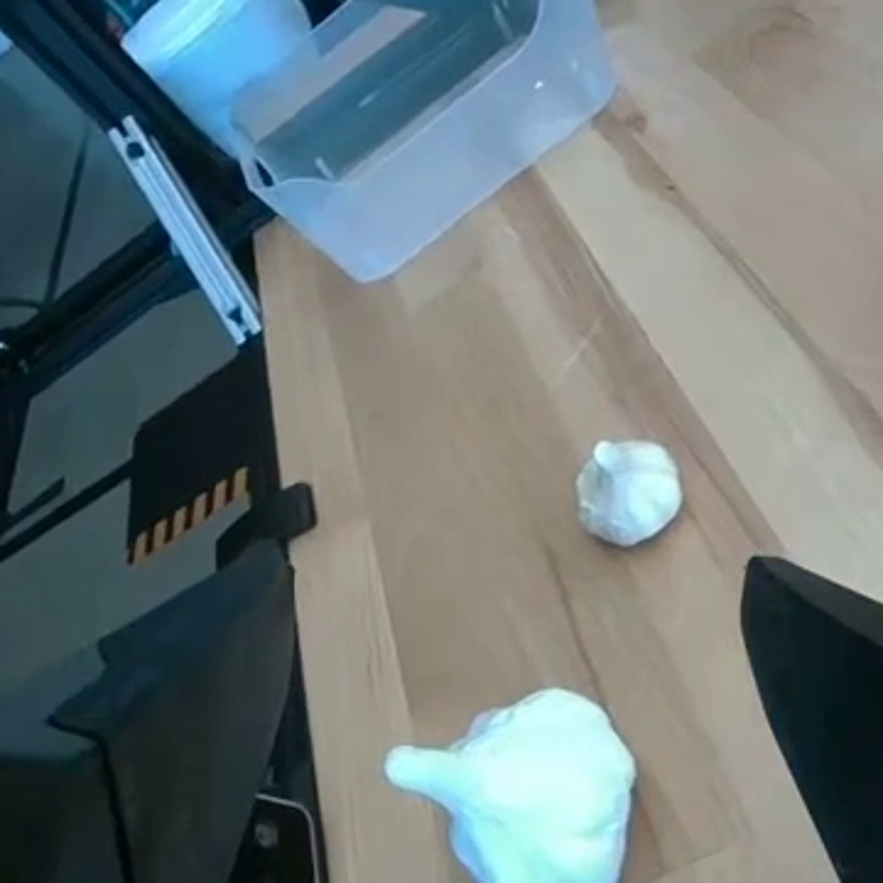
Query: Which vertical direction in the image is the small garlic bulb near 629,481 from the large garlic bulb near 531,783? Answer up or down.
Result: up
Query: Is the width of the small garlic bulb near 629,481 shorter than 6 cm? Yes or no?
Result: yes
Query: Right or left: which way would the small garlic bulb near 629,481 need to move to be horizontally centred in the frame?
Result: left
